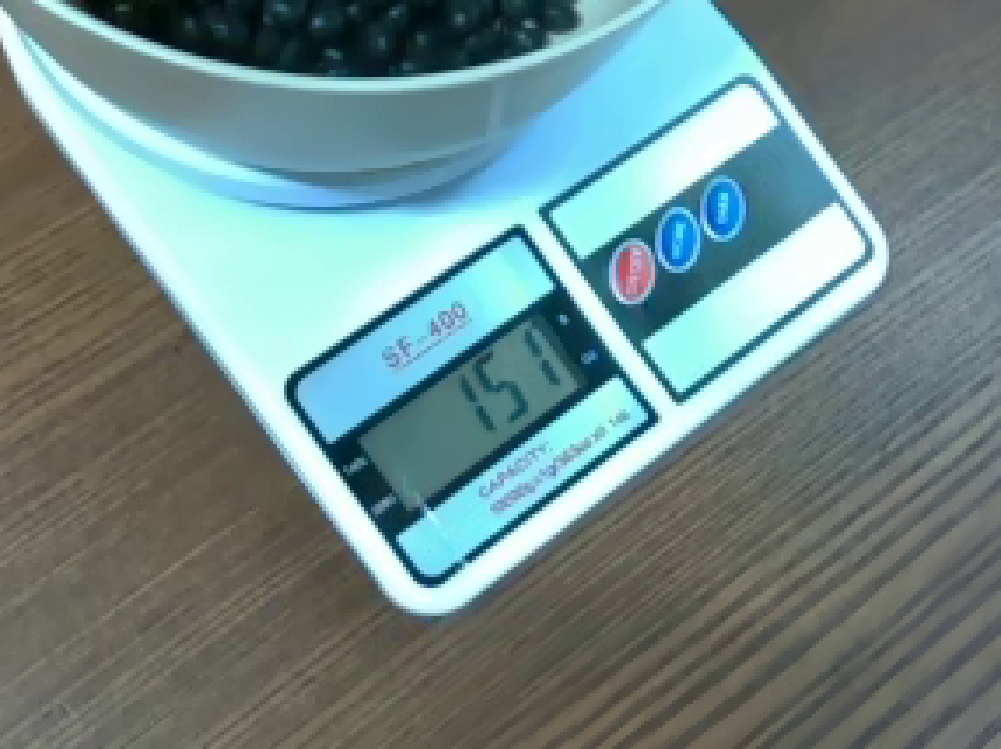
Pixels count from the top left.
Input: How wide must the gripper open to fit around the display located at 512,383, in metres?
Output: 0.019 metres
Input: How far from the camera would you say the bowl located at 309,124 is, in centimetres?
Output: 18.7 centimetres
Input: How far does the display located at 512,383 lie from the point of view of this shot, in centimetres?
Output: 25.4 centimetres
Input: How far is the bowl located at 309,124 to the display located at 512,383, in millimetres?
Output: 87 millimetres
